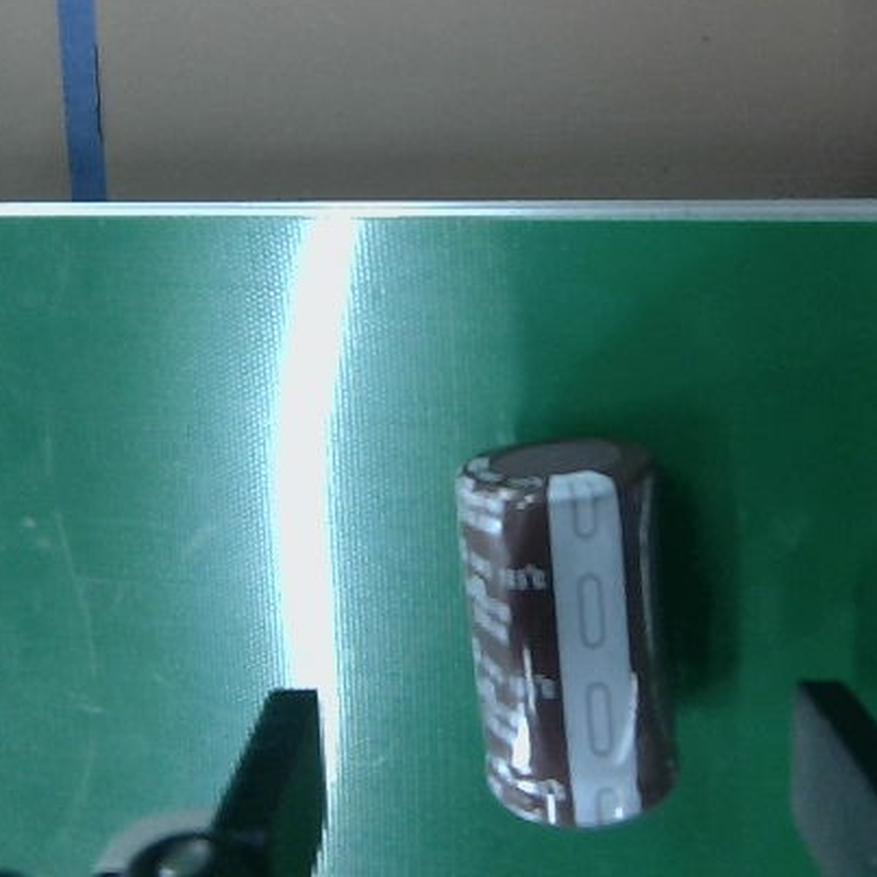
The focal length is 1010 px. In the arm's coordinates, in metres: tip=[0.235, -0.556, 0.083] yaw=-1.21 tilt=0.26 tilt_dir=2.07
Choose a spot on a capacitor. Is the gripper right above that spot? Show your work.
Capacitor: pixel (551, 512)
Going straight down, the gripper lands at: (553, 726)
Error right in the picture ≈ 0.002 m
Error up in the picture ≈ 0.037 m
Picture right, in the arm's axes = (cos(yaw), sin(yaw)) = (cos(-1.21), sin(-1.21)) = (0.353, -0.936)
Picture up, in the arm's axes = (-sin(yaw), cos(yaw)) = (0.936, 0.353)
Move = error right * picture right + error up * picture up = 0.002 * (0.353, -0.936) + 0.037 * (0.936, 0.353) = (0.035, 0.011) m
New position = tip + move = (0.235, -0.556) + (0.035, 0.011) = (0.270, -0.545) m
Distance to move = sqrt(0.035^2 + 0.011^2) = 0.037 m
Lined up (within 0.02 m)? 0.037 >= 0.02, so no
